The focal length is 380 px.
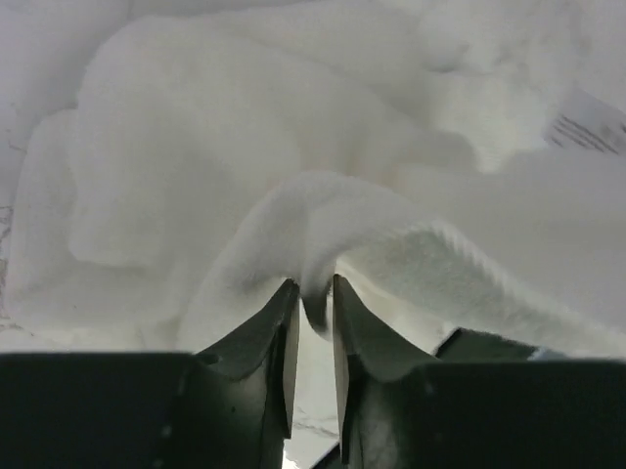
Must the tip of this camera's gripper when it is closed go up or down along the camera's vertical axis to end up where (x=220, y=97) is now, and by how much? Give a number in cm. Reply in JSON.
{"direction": "up", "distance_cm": 10.5}

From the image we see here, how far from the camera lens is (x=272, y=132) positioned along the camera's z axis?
0.826ft

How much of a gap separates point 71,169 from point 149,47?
0.087m

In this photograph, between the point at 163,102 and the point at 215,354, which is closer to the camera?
the point at 215,354

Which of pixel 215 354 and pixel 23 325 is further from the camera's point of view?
pixel 23 325

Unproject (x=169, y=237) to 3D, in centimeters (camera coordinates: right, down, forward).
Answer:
(-9.5, 0.1, 24.3)

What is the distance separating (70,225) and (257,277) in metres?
0.141

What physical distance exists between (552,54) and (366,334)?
1.489ft

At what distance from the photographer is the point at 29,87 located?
0.708 feet

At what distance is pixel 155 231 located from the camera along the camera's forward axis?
0.786 ft

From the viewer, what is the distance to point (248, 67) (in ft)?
0.805

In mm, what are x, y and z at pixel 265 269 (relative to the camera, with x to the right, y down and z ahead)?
(-23, 14, 166)

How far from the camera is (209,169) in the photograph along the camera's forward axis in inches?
9.50

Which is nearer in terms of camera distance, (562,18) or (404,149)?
(404,149)

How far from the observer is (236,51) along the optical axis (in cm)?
24.4

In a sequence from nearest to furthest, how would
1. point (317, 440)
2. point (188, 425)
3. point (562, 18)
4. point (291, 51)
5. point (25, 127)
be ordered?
1. point (188, 425)
2. point (25, 127)
3. point (291, 51)
4. point (317, 440)
5. point (562, 18)

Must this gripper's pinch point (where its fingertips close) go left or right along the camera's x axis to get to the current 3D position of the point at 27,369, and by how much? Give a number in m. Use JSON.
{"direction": "left", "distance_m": 0.024}

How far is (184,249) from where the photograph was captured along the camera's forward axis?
247 mm

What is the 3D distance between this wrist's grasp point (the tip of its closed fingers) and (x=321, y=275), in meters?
0.008

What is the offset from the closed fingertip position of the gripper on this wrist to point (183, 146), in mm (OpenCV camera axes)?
(-81, -74, 85)

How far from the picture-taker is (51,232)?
0.758ft

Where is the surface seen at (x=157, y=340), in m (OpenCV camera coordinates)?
(-0.108, 0.070, 0.257)

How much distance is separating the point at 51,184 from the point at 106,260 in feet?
0.182

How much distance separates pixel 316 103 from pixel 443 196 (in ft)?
0.377

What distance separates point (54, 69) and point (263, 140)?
126mm

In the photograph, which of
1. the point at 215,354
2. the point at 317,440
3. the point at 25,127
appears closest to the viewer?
the point at 215,354

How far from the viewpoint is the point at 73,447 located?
1.16 inches
